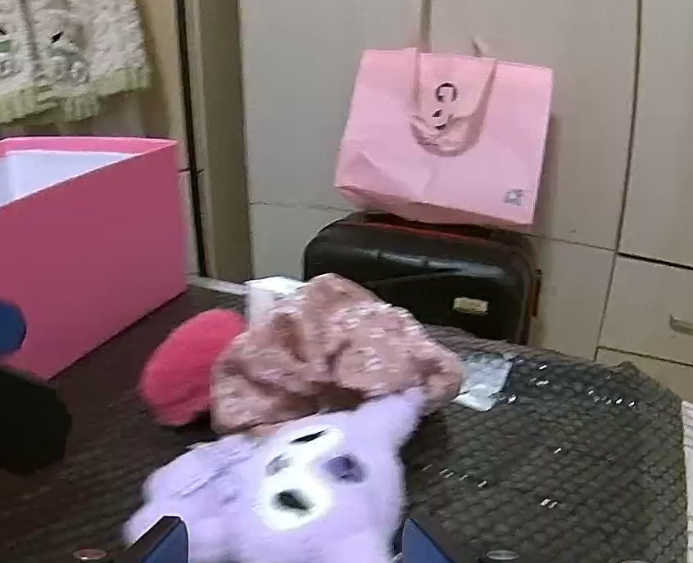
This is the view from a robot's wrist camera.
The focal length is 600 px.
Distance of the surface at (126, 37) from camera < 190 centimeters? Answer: Yep.
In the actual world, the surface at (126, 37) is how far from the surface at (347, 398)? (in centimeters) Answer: ~114.4 centimeters.
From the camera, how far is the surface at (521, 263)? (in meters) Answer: ~0.910 meters.
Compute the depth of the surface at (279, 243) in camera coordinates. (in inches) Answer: ~48.4 inches.
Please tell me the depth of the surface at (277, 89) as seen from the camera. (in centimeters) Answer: ~111.1 centimeters.
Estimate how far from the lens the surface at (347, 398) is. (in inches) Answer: ~9.9 inches.
